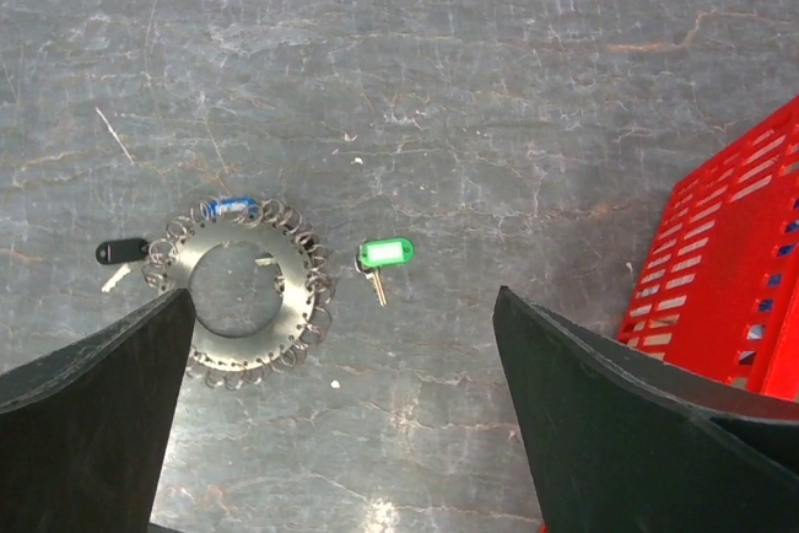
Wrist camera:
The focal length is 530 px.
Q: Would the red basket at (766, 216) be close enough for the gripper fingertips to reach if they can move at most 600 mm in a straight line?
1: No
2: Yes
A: 2: Yes
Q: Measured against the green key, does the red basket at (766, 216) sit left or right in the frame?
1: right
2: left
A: 1: right
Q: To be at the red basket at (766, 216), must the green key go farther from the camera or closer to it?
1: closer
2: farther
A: 1: closer
